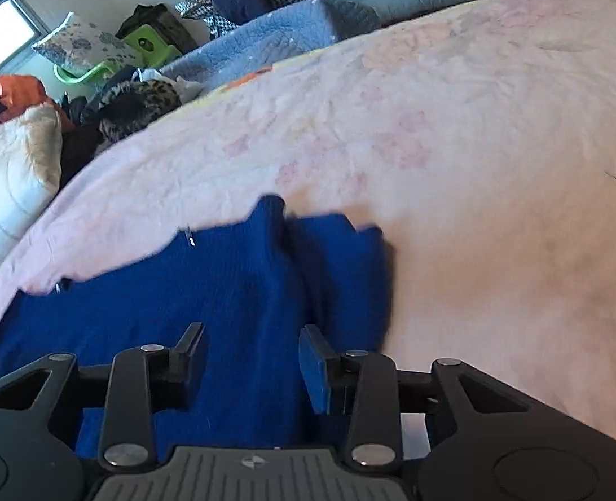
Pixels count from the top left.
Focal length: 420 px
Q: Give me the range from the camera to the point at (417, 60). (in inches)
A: 13.6 in
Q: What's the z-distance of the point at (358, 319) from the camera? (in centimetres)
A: 20.2 cm
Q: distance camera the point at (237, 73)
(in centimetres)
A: 64.9 cm
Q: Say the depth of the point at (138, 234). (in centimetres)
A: 37.9 cm
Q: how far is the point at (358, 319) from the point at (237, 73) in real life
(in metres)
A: 0.570 m
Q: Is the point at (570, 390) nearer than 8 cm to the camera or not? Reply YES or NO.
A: NO
